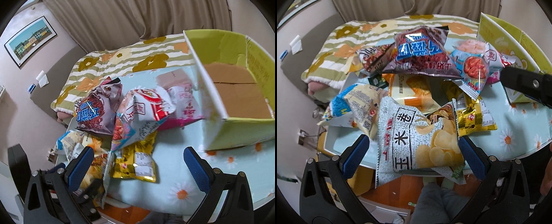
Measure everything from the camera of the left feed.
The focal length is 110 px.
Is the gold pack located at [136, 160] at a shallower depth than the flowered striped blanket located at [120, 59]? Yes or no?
yes
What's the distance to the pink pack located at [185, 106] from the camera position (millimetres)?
199 millimetres
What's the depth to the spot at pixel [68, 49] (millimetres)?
1148 millimetres
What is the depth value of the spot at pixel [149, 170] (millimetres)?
163 millimetres
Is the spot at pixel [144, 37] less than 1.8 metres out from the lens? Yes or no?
yes
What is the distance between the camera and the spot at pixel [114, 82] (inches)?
8.8 inches
